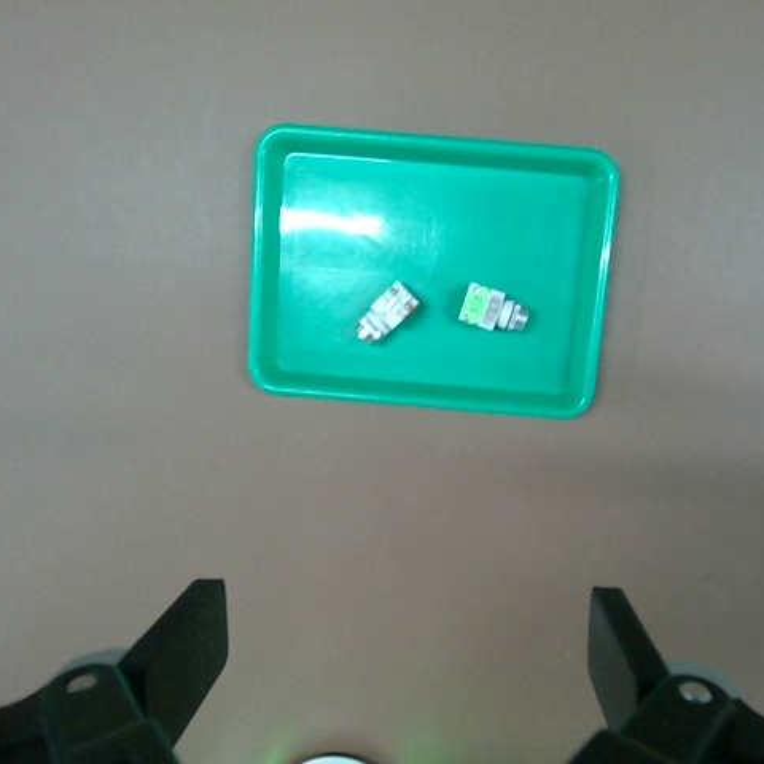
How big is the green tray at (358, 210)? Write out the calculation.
Actual size: about 33.6 cm
Opposite edges: (253, 258), (605, 285)
Size in the image = sqrt((605 - 253)^2 + (285 - 258)^2) = 353 px
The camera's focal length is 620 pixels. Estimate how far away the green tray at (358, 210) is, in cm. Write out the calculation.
Depth = focal length * actual size / size in the image = 620 * 33.6 / 353 = 59.0 cm
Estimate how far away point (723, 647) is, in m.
0.667
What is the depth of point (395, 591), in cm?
66.0
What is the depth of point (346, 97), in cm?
57.9
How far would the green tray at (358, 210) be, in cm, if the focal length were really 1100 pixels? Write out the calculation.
Depth = focal length * actual size / size in the image = 1100 * 33.6 / 353 = 104.7 cm
